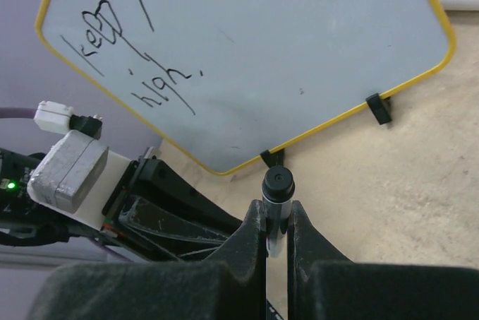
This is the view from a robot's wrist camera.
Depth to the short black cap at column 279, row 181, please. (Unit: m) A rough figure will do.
Around 0.09 m.
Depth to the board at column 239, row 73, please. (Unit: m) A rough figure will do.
Around 0.31 m.
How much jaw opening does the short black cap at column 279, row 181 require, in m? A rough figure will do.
About 0.01 m, judging by the image.
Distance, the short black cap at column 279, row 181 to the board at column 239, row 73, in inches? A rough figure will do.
Around 10 in.
